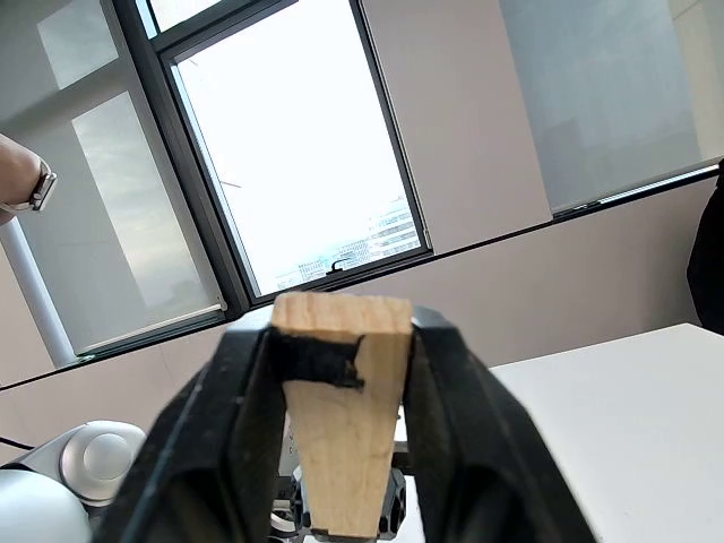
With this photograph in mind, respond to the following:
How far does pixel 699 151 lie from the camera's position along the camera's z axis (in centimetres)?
132.7

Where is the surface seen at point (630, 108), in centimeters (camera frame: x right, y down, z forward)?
(109.3, -71.9, 134.2)

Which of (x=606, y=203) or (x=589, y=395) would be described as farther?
(x=606, y=203)

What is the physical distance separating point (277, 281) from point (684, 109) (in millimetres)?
1834

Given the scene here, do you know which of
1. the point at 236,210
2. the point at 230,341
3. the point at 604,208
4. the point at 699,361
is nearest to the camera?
the point at 230,341

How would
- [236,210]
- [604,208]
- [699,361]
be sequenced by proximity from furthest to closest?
[236,210]
[604,208]
[699,361]

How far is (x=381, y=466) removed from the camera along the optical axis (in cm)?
10.4

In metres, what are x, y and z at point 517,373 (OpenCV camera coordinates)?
(0.365, 0.183, 0.760)

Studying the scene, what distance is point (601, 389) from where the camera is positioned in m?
0.62

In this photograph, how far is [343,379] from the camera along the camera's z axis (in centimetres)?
8.3

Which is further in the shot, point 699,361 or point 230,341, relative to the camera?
point 699,361

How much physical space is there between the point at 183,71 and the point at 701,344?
2.03 metres

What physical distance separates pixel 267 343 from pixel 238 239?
1.71 m

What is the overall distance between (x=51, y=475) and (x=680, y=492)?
24.35 inches

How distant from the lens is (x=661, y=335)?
721mm

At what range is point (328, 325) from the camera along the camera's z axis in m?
0.08

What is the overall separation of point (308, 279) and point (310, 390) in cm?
161.0

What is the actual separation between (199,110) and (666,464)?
1924 millimetres

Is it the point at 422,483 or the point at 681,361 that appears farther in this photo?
the point at 681,361

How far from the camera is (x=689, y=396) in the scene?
0.53 m

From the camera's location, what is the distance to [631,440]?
487mm

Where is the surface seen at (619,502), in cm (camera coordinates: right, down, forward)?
(31.5, 25.0, 40.3)

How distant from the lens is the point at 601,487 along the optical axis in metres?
0.43
